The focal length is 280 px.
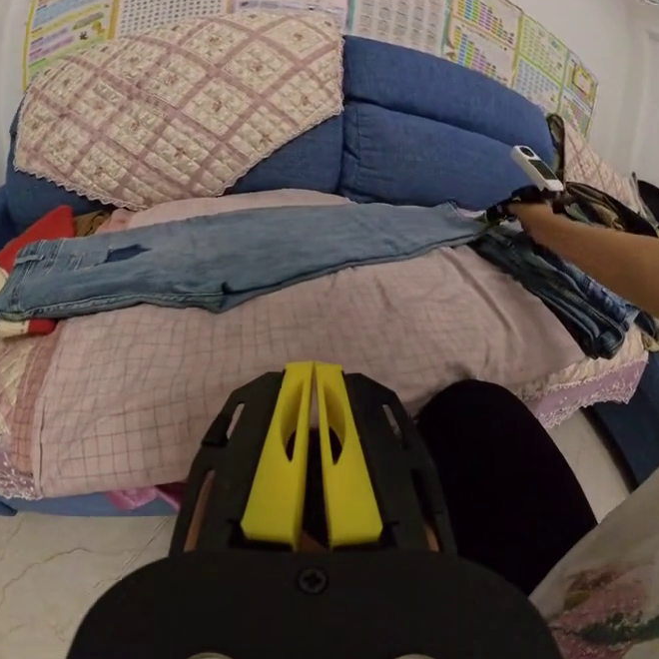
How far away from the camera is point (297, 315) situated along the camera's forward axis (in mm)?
417

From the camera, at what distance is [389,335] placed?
41.0 centimetres

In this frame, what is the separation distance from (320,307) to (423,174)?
2.540ft

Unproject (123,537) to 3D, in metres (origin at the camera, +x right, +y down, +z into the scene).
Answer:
(-0.642, 0.623, 0.564)

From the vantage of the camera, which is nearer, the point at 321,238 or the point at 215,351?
the point at 215,351

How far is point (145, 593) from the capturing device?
0.032 metres

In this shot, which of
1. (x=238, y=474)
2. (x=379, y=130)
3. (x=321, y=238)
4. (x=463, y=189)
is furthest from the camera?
(x=463, y=189)

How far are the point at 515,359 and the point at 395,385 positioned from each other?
260 mm

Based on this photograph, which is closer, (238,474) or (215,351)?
(238,474)

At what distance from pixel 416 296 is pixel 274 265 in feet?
0.872

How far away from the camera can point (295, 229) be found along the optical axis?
0.637 m

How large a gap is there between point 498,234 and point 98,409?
0.957 m

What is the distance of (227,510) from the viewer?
2.30 inches

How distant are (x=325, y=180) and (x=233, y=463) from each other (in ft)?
3.195

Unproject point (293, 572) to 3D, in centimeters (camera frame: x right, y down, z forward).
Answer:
(-0.7, 4.8, 4.2)

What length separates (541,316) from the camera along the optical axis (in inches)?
22.04

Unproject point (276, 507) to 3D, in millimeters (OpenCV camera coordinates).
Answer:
(-13, 45, 61)

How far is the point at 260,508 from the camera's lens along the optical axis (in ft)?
0.198

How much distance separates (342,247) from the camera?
23.60 inches

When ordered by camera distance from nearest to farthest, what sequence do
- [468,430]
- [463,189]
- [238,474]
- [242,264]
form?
1. [238,474]
2. [468,430]
3. [242,264]
4. [463,189]

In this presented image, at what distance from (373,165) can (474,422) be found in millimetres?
863

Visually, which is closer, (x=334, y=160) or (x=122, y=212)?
(x=122, y=212)

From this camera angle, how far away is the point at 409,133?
0.839 meters
